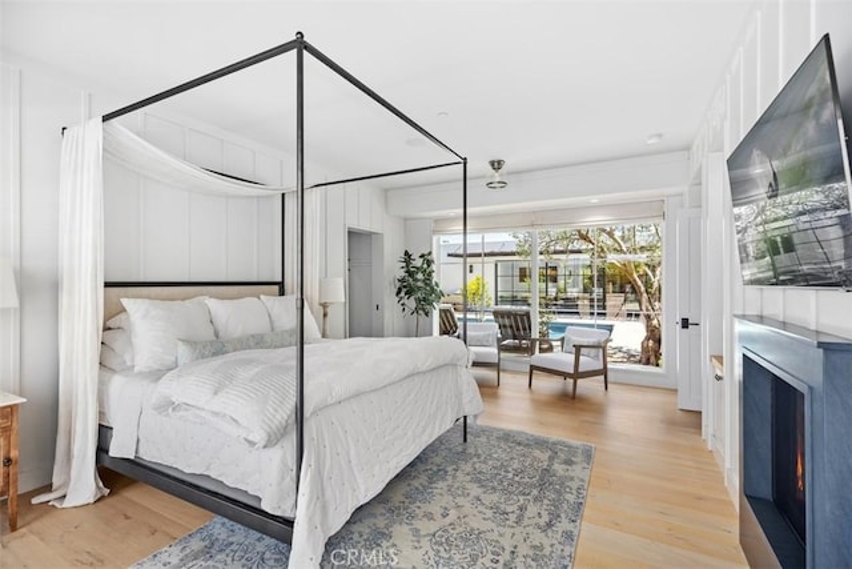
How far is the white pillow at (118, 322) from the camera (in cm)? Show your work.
Opposite edges: (105, 321), (129, 321)
Physical size ≈ 15.9 cm
Size in pixels = 129 − 105 = 24 px
Focal length ≈ 420 px
Distance from the camera = focal length × physical size / size in pixels = 420 × 15.9 / 24 = 278.2 cm
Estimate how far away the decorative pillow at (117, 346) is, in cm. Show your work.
Opposite edges: (102, 334), (133, 363)
Physical size ≈ 27.4 cm
Size in pixels = √((133 − 102)² + (363 − 334)²) = 42 px
Distance from the camera = focal length × physical size / size in pixels = 420 × 27.4 / 42 = 274.0 cm
